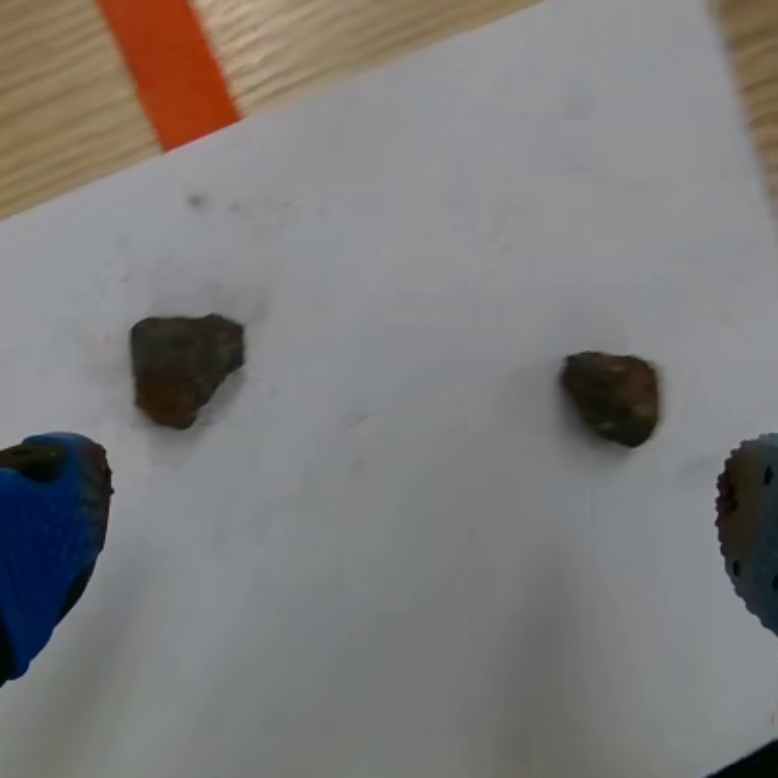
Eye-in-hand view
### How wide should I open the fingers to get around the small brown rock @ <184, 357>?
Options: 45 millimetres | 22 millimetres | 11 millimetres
22 millimetres

